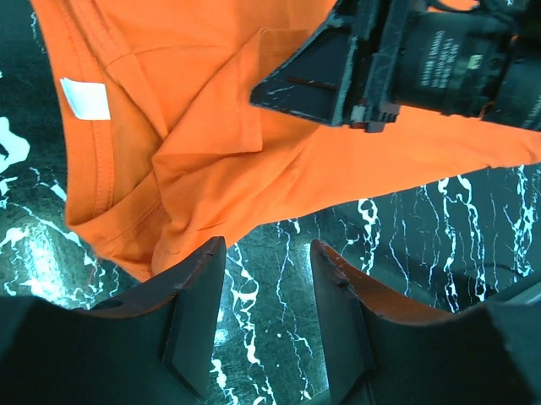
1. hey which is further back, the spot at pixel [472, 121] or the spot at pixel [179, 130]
spot at pixel [472, 121]
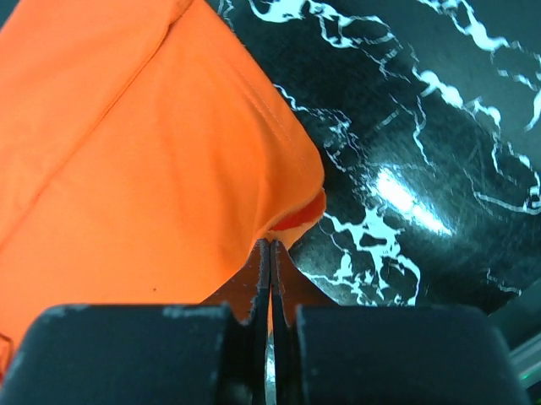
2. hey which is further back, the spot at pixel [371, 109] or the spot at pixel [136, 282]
spot at pixel [136, 282]
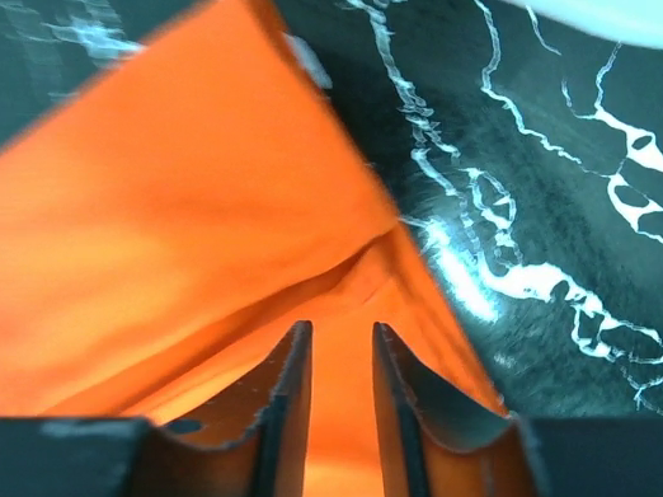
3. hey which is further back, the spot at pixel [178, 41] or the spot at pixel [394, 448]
spot at pixel [178, 41]
